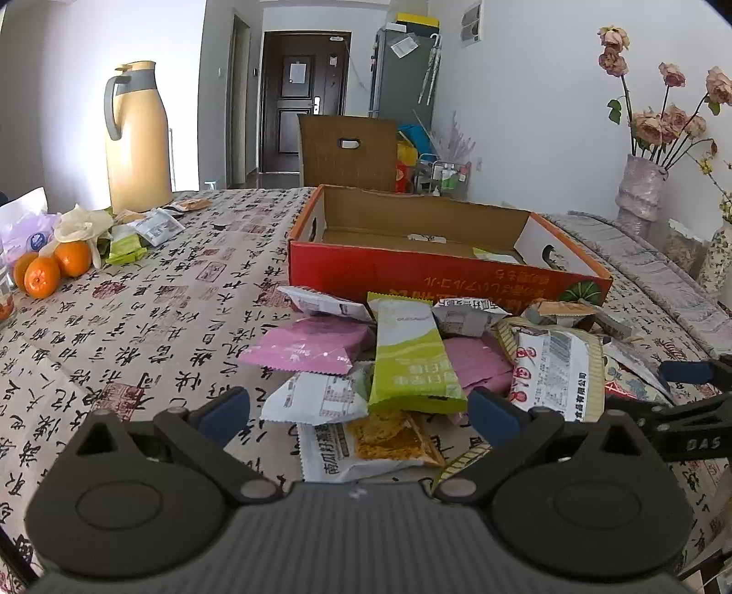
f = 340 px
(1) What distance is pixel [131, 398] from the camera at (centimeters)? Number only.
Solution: 20.0
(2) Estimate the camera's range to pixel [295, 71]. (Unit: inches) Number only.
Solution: 150.2
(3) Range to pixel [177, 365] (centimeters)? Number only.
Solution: 23.7
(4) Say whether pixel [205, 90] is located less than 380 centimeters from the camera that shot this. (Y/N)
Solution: Y.
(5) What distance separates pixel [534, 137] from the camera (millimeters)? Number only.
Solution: 1275
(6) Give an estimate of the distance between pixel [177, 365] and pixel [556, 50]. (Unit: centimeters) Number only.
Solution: 166.6
